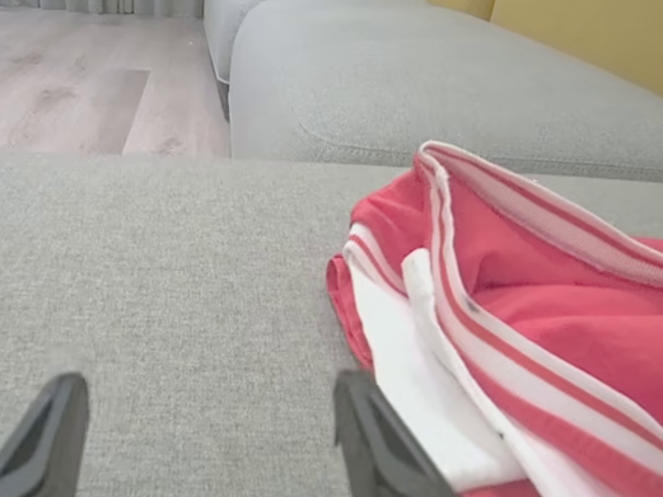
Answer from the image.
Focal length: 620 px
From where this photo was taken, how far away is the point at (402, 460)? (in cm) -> 8.5 cm, roughly.
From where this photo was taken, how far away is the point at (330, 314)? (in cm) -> 25.4 cm, roughly.
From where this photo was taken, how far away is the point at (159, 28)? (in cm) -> 305.4 cm, roughly.
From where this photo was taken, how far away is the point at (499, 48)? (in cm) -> 104.7 cm, roughly.
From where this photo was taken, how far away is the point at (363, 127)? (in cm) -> 67.4 cm, roughly.
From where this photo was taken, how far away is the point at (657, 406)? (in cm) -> 19.3 cm, roughly.
